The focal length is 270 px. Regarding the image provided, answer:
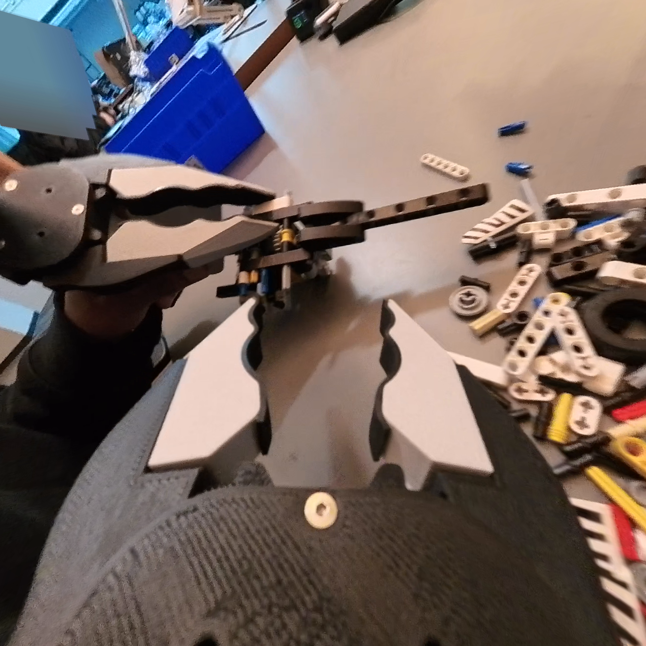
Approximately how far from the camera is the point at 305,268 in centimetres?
18.0

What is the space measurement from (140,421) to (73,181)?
0.176 meters

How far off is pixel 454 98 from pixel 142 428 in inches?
12.88

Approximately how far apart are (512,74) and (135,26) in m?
6.040

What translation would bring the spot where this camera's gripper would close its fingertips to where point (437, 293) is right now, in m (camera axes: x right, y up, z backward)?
(0.070, 0.004, -0.014)

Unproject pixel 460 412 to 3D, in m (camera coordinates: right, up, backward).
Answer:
(0.037, -0.024, -0.073)

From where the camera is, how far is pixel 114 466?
0.060 m

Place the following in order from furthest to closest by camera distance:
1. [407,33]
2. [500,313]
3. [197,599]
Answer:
[407,33] → [500,313] → [197,599]

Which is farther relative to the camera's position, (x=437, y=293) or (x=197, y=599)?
(x=437, y=293)

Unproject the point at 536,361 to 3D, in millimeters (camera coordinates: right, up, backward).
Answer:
(95, -17, -120)

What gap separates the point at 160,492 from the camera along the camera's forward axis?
0.056m

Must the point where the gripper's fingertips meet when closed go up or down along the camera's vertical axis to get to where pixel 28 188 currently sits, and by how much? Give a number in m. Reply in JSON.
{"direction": "up", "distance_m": 0.064}

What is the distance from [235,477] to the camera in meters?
0.069

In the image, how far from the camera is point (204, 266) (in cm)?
18.8

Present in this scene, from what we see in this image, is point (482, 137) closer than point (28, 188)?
No

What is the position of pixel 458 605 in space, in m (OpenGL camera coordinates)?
(0.020, -0.041, -0.040)

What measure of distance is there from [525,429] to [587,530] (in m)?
0.035

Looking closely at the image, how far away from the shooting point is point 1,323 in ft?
9.917

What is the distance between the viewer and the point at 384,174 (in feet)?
0.798

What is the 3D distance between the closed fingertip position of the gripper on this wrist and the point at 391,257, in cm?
7.4

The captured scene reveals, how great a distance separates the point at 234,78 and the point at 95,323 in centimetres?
37.3

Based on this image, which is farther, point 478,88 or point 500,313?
point 478,88

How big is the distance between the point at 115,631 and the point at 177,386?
0.169 ft

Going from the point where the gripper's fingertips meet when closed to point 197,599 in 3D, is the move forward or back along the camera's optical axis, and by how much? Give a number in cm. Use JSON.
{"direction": "back", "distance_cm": 11.3}

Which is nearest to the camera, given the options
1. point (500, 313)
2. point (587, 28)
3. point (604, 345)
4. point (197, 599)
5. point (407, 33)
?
point (197, 599)

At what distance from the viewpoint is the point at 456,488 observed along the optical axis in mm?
57

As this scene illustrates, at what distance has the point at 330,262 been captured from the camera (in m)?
0.227
